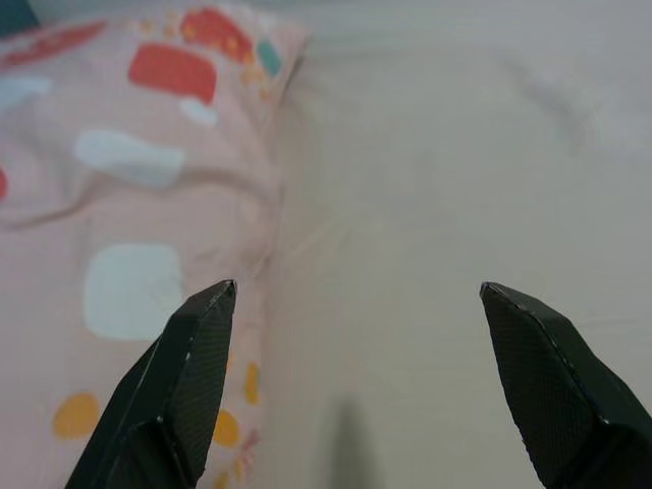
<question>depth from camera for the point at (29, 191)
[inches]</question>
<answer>6.9 inches</answer>
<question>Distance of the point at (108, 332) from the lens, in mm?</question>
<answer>151 millimeters</answer>
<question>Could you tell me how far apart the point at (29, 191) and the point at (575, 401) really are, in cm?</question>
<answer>20.7 centimeters</answer>
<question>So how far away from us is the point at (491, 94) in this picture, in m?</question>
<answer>0.421 meters</answer>
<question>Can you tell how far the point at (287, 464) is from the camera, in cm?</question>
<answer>17.9 centimeters</answer>
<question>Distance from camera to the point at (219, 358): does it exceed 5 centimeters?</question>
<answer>yes</answer>
